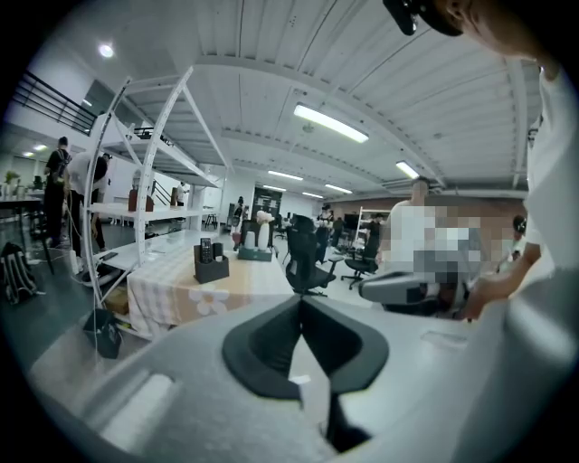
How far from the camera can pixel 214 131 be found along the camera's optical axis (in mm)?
2258

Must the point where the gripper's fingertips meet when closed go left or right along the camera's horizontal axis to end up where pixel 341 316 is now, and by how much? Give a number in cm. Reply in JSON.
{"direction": "right", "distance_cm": 1.9}

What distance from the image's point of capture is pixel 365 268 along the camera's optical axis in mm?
2252

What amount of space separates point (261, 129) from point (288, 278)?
3.022 metres

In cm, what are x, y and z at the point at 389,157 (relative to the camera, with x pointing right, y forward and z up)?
(225.4, 266.9, 173.5)

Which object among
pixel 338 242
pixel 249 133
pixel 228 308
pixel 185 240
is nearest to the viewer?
pixel 228 308

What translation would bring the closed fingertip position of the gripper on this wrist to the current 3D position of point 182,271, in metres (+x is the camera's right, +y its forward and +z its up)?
(-0.593, 0.463, -0.164)

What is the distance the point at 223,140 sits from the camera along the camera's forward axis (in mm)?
2809

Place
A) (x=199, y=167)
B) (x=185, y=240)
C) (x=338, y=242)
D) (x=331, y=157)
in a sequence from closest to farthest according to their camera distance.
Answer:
1. (x=185, y=240)
2. (x=199, y=167)
3. (x=331, y=157)
4. (x=338, y=242)

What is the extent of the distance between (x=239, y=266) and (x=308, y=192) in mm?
4781

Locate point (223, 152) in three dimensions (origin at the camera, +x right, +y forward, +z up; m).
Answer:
(-1.986, 3.251, 2.166)

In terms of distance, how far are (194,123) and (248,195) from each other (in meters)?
4.123

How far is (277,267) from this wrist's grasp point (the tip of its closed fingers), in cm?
84.7

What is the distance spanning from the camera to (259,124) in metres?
2.353

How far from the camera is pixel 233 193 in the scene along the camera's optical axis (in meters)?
4.891

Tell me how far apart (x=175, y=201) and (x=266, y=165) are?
138.86 inches

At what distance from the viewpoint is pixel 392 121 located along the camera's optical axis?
1555 mm

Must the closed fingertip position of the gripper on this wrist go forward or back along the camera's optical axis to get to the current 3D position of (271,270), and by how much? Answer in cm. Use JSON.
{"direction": "forward", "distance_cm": 73.4}

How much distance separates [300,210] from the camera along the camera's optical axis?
5.378 metres

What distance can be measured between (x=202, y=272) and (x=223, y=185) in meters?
2.182

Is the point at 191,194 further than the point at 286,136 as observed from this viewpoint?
No

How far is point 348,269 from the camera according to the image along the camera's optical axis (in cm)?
337.8

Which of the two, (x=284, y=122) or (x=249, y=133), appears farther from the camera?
(x=249, y=133)

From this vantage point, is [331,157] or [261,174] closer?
[331,157]

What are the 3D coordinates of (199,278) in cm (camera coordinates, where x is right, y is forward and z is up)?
(-43.5, 52.6, -22.3)

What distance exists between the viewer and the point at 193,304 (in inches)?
18.37

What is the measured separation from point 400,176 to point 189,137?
501.6cm
